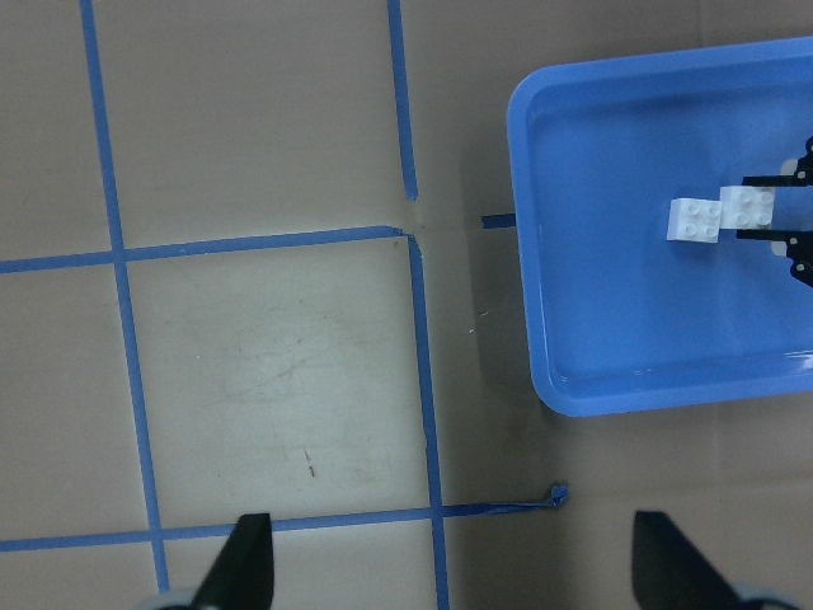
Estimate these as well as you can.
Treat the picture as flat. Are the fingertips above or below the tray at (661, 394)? Below
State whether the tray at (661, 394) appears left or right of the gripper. Right
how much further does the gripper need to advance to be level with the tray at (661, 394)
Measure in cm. 29.0 cm
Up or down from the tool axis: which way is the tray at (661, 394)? Down
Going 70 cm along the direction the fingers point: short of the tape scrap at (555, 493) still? No
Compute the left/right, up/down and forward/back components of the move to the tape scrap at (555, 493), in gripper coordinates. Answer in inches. Right 4.2 in, down 5.4 in, forward 12.7 in
